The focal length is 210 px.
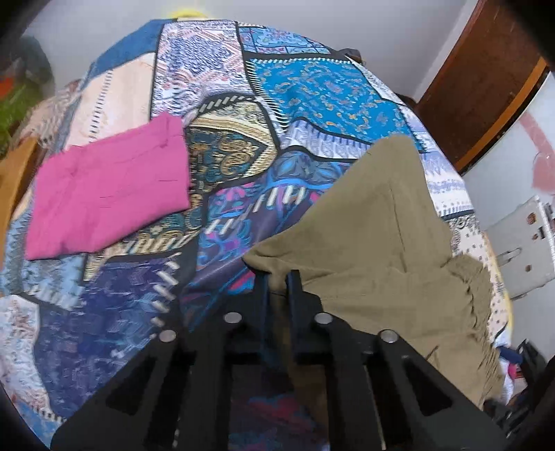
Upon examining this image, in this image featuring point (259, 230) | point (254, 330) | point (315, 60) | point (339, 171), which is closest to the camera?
point (254, 330)

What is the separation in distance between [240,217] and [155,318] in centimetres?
8.2

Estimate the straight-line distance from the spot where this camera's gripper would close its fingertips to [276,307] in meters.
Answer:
0.026

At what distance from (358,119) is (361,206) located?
18.6cm

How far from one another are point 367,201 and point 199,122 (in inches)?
8.00

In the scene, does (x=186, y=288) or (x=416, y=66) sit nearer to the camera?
(x=186, y=288)

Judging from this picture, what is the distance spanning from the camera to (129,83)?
23.8cm

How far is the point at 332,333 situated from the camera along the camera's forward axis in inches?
2.64

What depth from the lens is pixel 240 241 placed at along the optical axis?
0.398ft

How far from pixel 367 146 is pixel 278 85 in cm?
17.2

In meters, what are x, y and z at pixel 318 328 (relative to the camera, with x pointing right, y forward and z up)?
(0.015, 0.071, -0.039)

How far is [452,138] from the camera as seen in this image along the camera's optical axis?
1.276m

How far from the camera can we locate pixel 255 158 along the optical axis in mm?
179

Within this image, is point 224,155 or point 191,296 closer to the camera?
point 191,296

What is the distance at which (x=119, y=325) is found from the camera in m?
0.087

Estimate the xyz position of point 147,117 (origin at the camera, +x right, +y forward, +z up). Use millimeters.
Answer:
(-194, 243, 158)

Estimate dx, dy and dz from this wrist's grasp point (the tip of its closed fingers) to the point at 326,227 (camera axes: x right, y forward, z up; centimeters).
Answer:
(3.0, 0.1, 3.2)

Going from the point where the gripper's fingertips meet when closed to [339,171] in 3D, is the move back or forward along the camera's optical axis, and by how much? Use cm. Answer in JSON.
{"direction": "forward", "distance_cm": 4.2}

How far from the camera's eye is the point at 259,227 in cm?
12.4

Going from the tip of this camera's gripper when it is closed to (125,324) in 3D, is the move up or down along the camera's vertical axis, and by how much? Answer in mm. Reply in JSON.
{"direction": "down", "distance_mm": 23}

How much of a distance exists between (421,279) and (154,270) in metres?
0.194

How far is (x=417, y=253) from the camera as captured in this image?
0.465 feet

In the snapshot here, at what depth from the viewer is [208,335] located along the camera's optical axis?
0.065m

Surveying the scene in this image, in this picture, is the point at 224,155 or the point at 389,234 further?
the point at 224,155

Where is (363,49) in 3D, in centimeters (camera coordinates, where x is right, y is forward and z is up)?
(61.9, 107.7, 128.1)

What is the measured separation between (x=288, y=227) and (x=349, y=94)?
286mm

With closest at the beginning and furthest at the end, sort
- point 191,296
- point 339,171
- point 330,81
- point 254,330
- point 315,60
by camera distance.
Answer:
point 254,330, point 191,296, point 339,171, point 330,81, point 315,60
